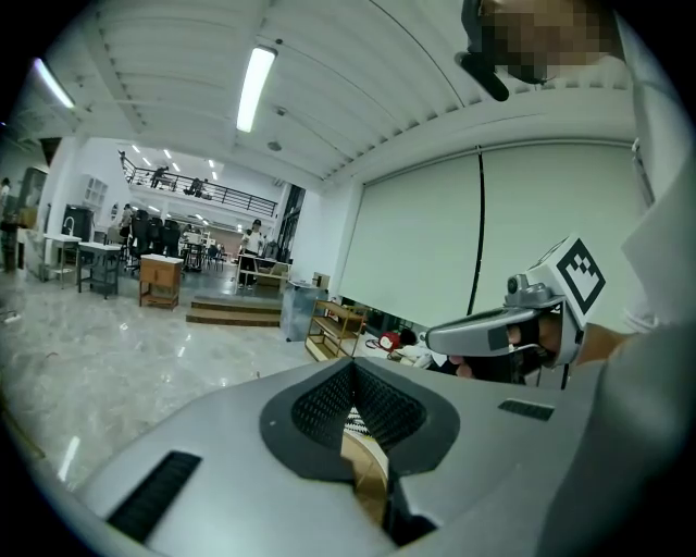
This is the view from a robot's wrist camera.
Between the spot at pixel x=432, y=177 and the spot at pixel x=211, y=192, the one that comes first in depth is the spot at pixel x=432, y=177.
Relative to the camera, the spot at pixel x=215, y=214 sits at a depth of 13 ft.
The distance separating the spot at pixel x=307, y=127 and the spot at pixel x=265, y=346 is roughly 9 ft.
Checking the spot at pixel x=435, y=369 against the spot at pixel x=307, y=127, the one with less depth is the spot at pixel x=435, y=369.
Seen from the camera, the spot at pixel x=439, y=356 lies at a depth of 3 ft.
